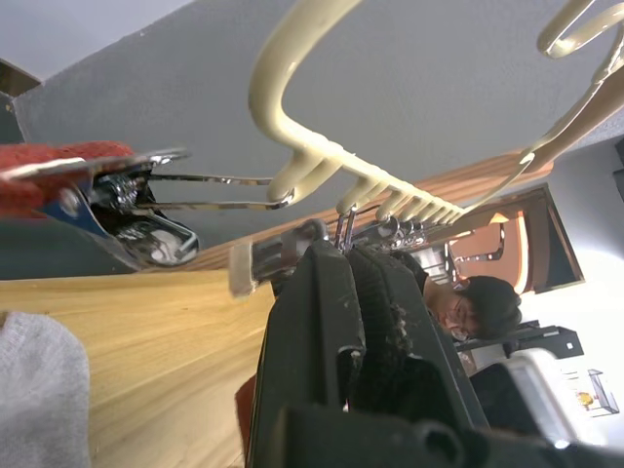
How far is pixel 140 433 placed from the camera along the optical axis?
0.293 metres

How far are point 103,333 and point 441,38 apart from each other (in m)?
0.564

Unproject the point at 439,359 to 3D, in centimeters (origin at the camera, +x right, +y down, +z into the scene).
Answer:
(2.1, 2.0, 6.3)

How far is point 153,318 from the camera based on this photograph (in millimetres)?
361

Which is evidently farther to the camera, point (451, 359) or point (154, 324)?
point (154, 324)

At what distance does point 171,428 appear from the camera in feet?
1.046

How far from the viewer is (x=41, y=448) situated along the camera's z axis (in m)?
0.231

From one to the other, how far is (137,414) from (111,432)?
25mm

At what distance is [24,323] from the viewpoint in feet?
0.808

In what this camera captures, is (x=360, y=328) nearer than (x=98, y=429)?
Yes

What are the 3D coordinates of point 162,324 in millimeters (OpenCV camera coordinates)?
(-142, 85, 368)

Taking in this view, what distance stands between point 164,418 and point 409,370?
12.48 inches

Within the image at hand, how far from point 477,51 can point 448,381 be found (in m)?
0.594

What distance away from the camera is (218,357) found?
41.7 cm

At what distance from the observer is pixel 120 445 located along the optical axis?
274 mm

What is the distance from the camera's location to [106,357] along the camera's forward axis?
299 mm

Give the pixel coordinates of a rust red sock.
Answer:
(19, 195)

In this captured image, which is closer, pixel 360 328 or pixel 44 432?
pixel 360 328
